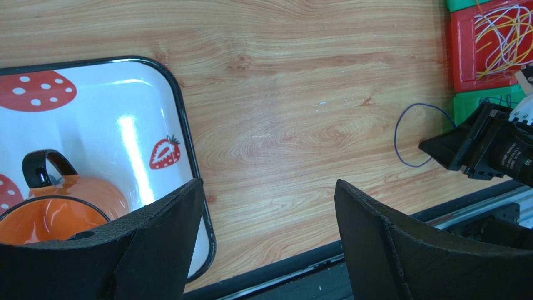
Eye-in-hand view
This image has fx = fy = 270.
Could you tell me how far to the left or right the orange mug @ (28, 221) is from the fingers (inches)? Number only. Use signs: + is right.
-7.5
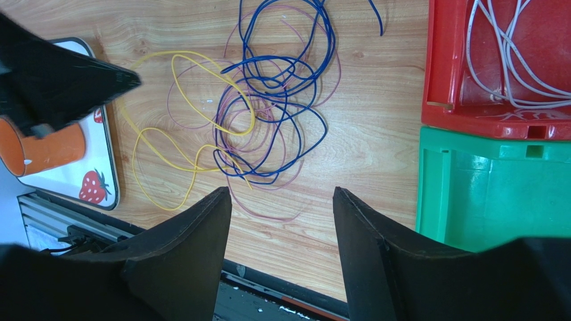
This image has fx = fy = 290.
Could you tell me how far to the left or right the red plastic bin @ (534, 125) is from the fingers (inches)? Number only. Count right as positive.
5.2
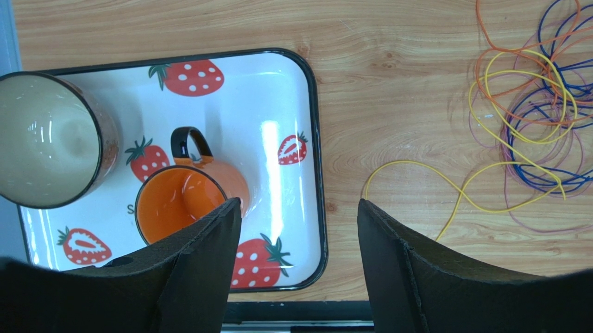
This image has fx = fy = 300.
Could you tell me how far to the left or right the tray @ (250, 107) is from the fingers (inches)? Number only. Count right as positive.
-2.2
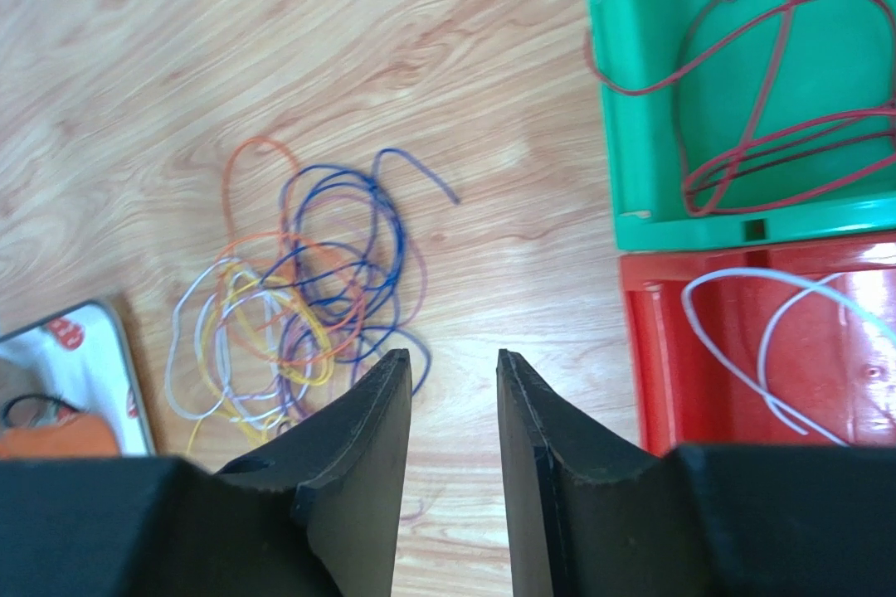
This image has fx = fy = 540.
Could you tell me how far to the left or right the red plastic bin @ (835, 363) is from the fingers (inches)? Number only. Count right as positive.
6.3
